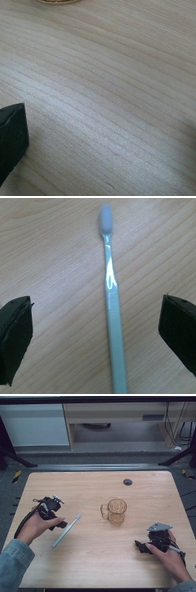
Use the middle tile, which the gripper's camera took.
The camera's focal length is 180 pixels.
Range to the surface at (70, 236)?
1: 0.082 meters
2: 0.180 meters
2

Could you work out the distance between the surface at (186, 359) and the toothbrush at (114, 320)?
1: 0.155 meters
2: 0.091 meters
2

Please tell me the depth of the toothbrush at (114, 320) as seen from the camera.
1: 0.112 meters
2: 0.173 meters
2

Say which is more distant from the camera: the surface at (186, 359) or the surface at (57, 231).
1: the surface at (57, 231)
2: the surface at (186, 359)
1

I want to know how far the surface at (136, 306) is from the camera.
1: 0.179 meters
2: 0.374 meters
1

